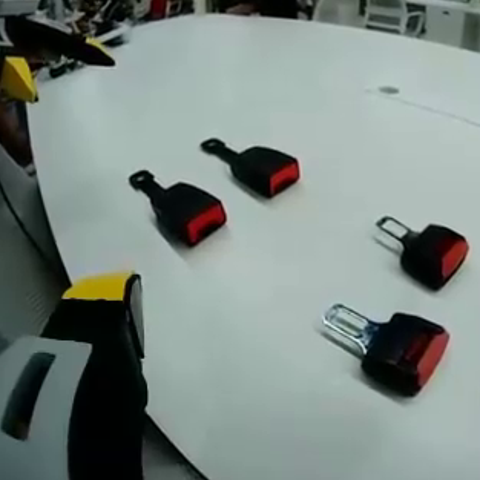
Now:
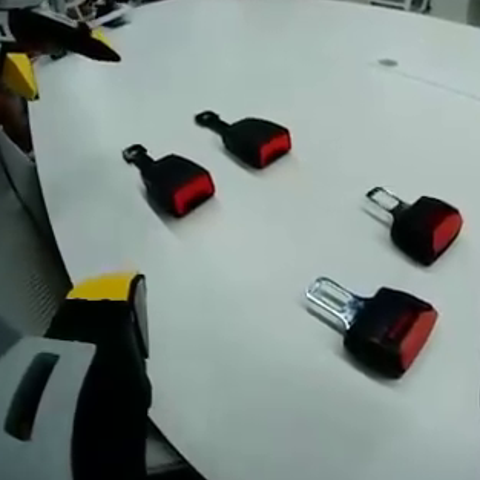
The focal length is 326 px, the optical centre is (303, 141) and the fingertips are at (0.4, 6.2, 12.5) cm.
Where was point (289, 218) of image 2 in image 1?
[300, 247]
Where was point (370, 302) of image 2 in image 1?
[385, 327]
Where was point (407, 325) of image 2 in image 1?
[421, 348]
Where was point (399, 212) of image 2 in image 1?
[408, 240]
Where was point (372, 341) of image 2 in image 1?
[389, 363]
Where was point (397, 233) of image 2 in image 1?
[407, 261]
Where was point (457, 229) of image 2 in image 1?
[464, 254]
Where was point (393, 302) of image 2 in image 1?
[407, 326]
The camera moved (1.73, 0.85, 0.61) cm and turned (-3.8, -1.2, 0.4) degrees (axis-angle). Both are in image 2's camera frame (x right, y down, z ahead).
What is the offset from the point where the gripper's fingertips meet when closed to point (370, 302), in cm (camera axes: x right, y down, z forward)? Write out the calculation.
In image 1: (385, 327)
Lens distortion: too large to triangulate
Depth ≈ 18.7 cm
Right of the camera ≈ 4.3 cm
Down from the camera ≈ 10.4 cm
From the fingertips = (right, down, depth) - fingertips = (4.3, 10.4, 18.7) - (0.4, 6.2, 12.5) = (3.9, 4.2, 6.2) cm
Would the fingertips close on that exact spot? no
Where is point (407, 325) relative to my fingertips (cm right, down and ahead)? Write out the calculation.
In image 1: (421, 348)
Lens distortion: too large to triangulate
Depth ≈ 16.3 cm
Right of the camera ≈ 6.1 cm
Down from the camera ≈ 10.9 cm
From the fingertips = (right, down, depth) - fingertips = (6.1, 10.9, 16.3) - (0.4, 6.2, 12.5) = (5.7, 4.7, 3.8) cm
Would the fingertips close on that exact spot? no
